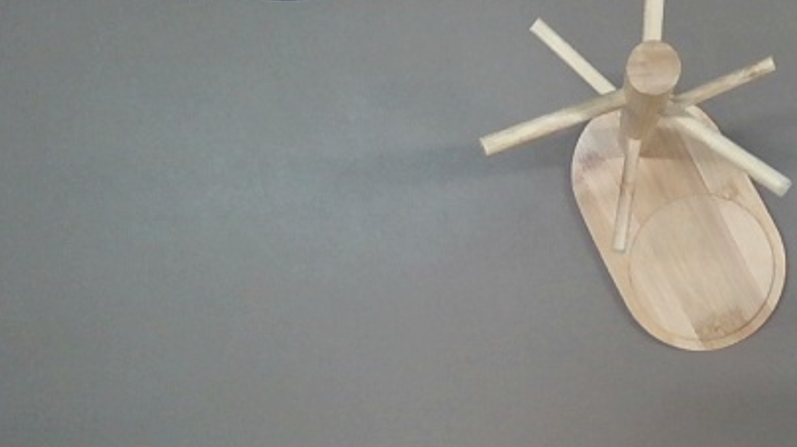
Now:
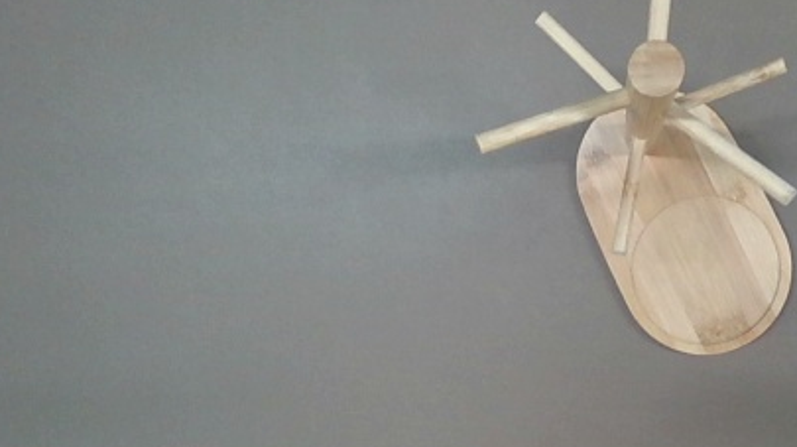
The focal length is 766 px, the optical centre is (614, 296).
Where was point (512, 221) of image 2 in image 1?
[510, 226]
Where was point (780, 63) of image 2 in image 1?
[768, 62]
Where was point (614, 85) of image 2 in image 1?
[609, 87]
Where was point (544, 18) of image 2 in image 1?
[538, 25]
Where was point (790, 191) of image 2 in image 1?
[785, 183]
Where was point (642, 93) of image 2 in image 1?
[641, 92]
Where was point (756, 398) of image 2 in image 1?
[755, 391]
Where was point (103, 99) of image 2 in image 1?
[103, 119]
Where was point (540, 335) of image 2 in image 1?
[541, 337]
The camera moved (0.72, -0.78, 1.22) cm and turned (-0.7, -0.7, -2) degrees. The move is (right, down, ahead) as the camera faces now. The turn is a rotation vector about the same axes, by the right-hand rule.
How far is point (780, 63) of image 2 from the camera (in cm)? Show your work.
Match in image 1: (768, 62)
Lens distortion: small
Corrected for the turn = (768, 62) rotated by (0.7, 0.7, 2) degrees = (787, 57)
Parallax in x = 787 − 780 = 7 px, too small to triangulate
Depth ≈ 44.6 cm
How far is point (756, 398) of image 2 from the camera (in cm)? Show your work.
Match in image 1: (755, 391)
Lens distortion: small
Corrected for the turn = (755, 391) rotated by (0.7, 0.7, 2) degrees = (761, 387)
Parallax in y = 387 − 398 = -11 px
Pixels from centre = 387 − 296 = 91 px
Depth = (focal length × move down − pixels from centre × move ahead) ÷ parallax = (766 × (-0.78) − 91 × 1.22) ÷ (-11) = (-597.48 − 111.02) ÷ (-11) = -708.5 ÷ (-11) = 64.4 cm
